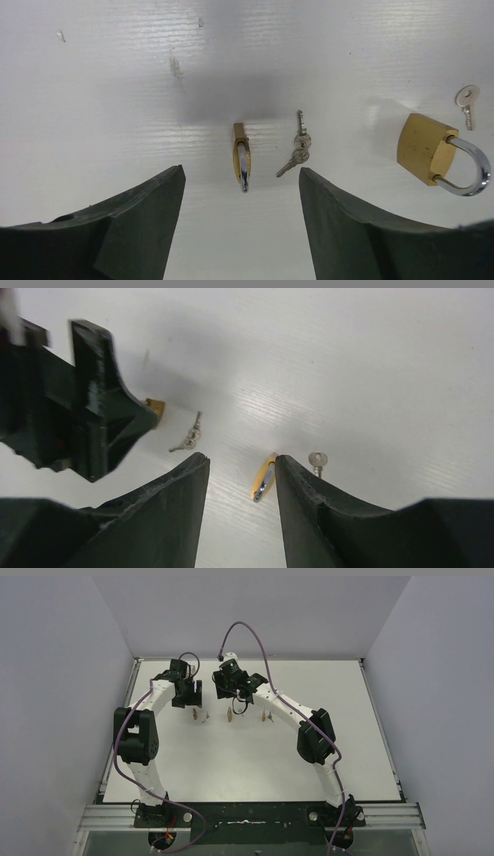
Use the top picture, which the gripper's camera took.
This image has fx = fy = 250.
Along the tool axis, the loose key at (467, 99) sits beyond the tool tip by 3.3 inches.
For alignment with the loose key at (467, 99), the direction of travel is right.
